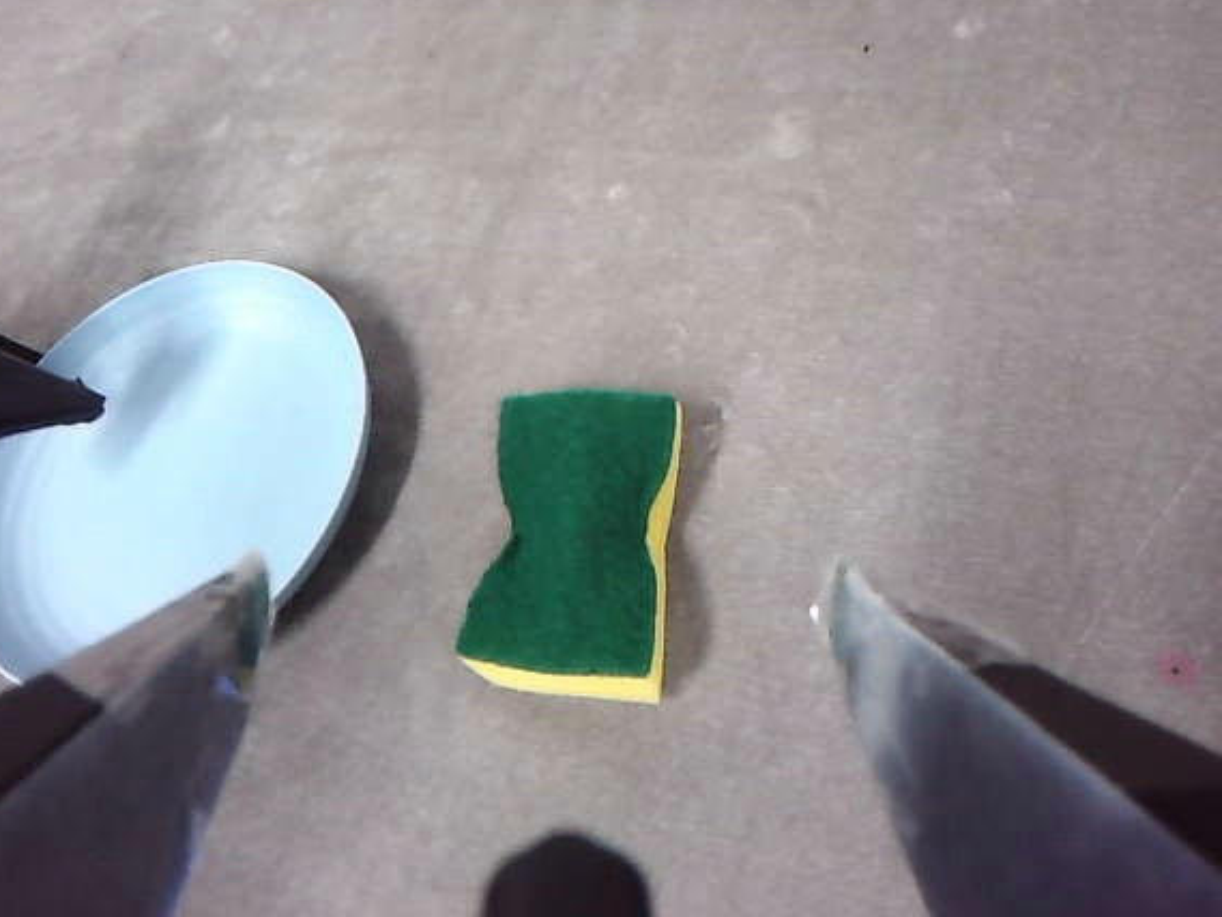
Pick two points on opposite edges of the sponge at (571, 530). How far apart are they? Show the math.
Real size ≈ 10.6 cm
Edge pixels: (557, 693), (585, 390)
Size in the image = √((585 - 557)² + (693 - 390)²) = 304 px
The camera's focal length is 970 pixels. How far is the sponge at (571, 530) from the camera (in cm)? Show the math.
Depth = focal length × real size / size in the image = 970 × 10.6 / 304 = 33.8 cm
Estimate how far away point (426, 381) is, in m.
0.420
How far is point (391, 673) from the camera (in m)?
0.360
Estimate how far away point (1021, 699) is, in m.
0.093
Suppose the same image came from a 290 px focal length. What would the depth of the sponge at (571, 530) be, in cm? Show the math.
Depth = focal length × real size / size in the image = 290 × 10.6 / 304 = 10.1 cm
